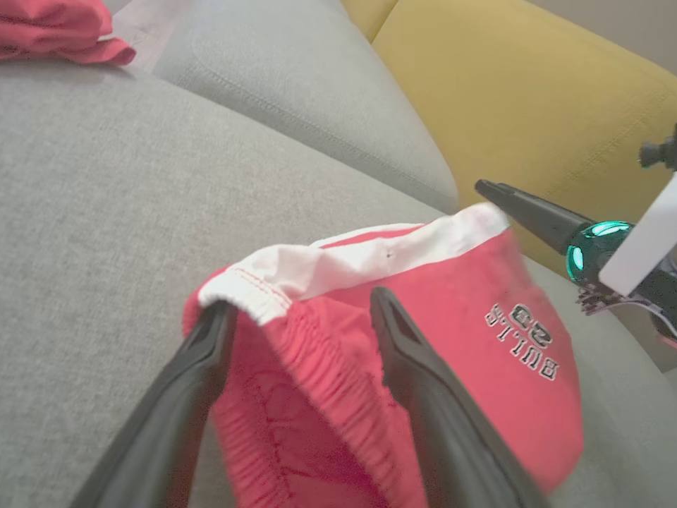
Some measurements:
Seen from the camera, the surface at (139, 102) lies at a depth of 23.3 cm.
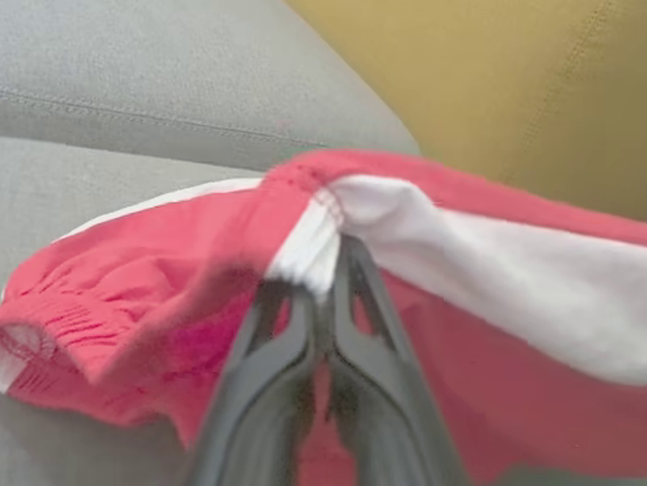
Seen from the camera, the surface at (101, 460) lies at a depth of 22.1 cm.
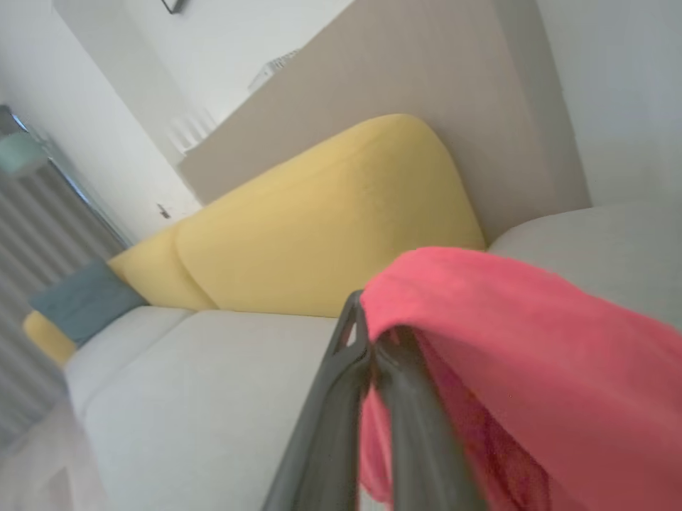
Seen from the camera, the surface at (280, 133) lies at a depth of 110.8 cm.
